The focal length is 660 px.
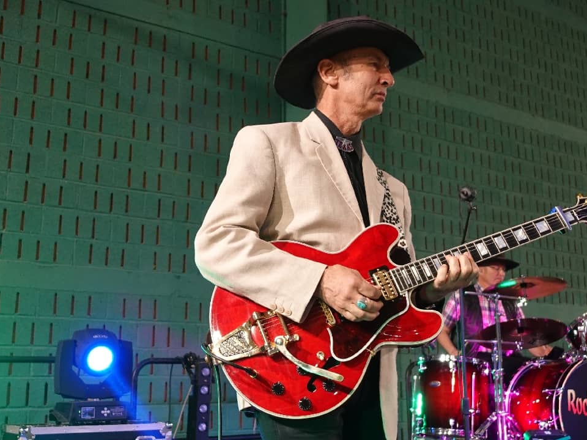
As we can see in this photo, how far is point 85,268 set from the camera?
4727 mm

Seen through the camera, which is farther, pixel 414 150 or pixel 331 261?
pixel 414 150

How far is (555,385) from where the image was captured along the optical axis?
14.4 feet

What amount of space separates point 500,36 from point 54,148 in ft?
17.4

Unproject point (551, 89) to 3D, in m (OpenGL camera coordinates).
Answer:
(3.19, 1.61, -8.02)

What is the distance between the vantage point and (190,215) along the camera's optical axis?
17.2 ft

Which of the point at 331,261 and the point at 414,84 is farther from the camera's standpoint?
the point at 414,84

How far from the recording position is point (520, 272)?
23.2 feet

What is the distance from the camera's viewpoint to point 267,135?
199 centimetres

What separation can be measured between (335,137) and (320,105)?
0.17 metres

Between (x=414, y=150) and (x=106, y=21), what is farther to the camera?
(x=414, y=150)

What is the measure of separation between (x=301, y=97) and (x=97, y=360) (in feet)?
7.16

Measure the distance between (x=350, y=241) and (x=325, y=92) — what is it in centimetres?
59

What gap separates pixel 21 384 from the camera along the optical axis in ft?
14.5

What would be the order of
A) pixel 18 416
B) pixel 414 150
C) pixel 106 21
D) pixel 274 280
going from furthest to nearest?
pixel 414 150 > pixel 106 21 > pixel 18 416 > pixel 274 280

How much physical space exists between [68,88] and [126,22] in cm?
76

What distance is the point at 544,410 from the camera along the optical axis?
4.41 m

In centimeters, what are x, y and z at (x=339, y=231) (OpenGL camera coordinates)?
(13, -3, -193)

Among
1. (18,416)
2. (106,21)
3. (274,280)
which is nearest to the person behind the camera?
(274,280)

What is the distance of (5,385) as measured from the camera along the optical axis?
4372 mm

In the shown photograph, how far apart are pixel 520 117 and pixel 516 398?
4.00 metres

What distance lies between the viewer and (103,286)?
477 centimetres

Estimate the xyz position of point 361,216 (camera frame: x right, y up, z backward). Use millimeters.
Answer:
(203, 10, -1972)
